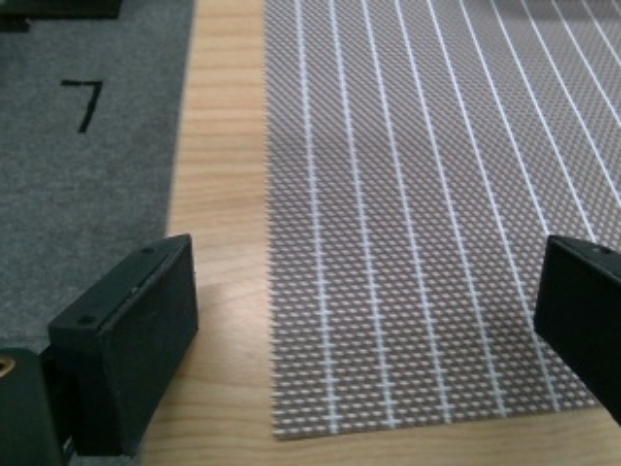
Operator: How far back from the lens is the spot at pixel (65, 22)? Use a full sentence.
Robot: The z-distance from the camera to the spot at pixel (65, 22) is 112.8 centimetres.
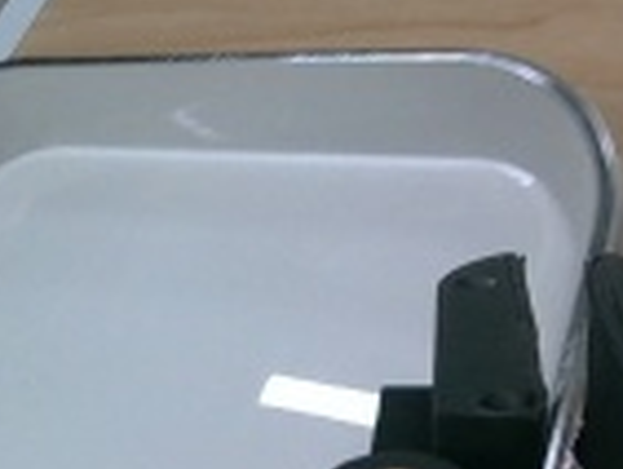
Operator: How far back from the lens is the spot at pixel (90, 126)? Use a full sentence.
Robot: The z-distance from the camera to the spot at pixel (90, 126) is 20.2 centimetres.
